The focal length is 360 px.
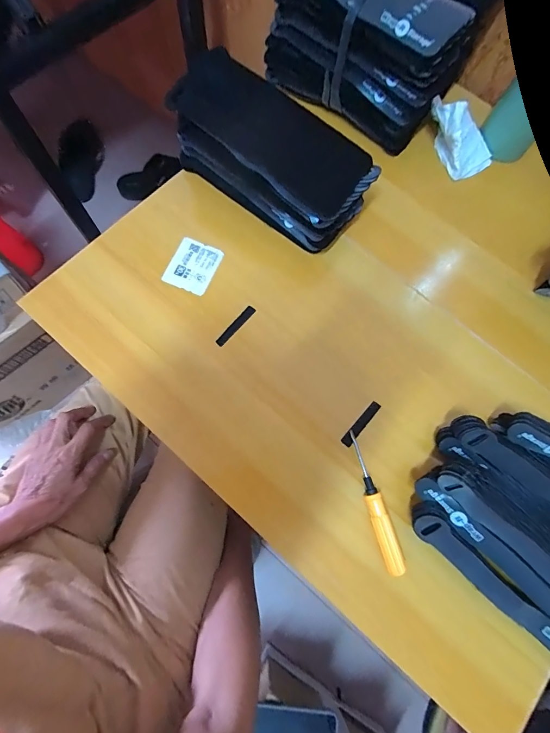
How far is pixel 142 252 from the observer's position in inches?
15.45

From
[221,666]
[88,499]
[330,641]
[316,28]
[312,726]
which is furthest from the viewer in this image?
[330,641]

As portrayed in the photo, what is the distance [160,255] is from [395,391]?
0.955 feet

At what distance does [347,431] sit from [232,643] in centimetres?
23.3

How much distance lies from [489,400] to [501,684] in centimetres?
24.4

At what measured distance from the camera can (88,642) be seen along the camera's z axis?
0.999 ft

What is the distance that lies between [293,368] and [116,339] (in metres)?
0.189

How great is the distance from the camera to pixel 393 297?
1.259ft

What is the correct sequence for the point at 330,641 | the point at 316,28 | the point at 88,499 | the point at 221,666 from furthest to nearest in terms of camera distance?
the point at 330,641 > the point at 88,499 > the point at 316,28 > the point at 221,666

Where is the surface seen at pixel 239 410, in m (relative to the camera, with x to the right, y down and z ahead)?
(-0.036, 0.045, 0.360)

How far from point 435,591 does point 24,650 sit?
32.2cm

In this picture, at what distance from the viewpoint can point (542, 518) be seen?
0.304 metres

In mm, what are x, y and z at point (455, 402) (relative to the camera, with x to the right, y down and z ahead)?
(183, 37, 362)

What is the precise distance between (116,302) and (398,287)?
0.304 meters

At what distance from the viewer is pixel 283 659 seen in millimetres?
713

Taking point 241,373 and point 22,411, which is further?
point 22,411

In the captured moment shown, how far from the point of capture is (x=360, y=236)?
1.363 feet

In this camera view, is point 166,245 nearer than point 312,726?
Yes

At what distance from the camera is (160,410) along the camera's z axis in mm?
357

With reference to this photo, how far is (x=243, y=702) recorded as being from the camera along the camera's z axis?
0.297 m

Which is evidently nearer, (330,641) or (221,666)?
(221,666)

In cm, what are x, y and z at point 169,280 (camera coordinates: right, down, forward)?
(-11.3, -9.2, 38.3)

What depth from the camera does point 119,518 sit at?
469 mm
